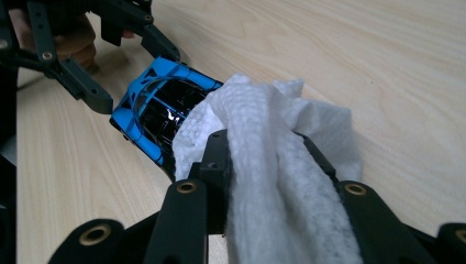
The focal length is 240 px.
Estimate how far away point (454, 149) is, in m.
0.114
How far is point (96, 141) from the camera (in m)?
0.203
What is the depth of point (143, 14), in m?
0.198
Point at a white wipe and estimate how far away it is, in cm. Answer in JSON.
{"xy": [288, 228], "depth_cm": 6.5}
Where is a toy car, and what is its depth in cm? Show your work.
Pixel: (170, 87)
Edge pixels: (141, 149), (184, 65)
Span in the image = √((184 - 141)² + (149 - 65)²) = 94 px
True span ≈ 6.8 cm
Depth = focal length × true span / span in the image = 240 × 6.8 / 94 = 17.4 cm
